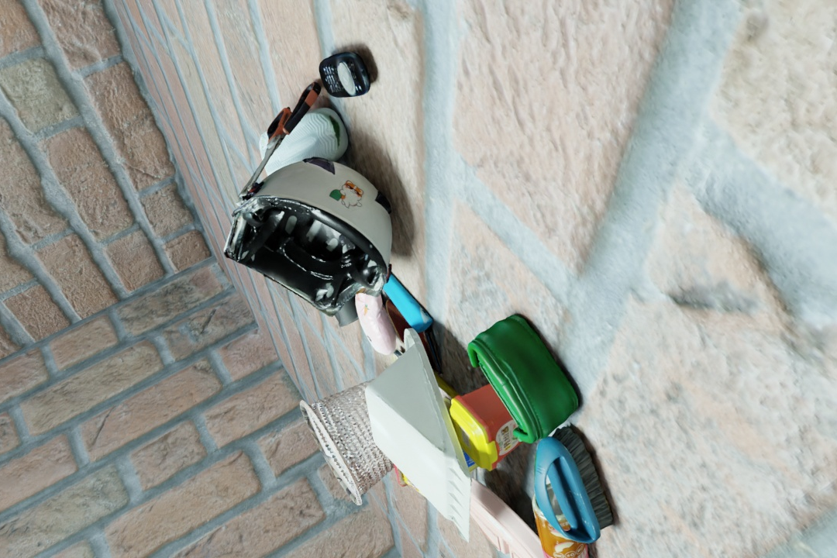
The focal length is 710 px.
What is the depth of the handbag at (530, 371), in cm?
78.5
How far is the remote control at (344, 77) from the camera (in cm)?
84.9
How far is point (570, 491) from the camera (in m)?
0.769
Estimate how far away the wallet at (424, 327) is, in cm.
113.6
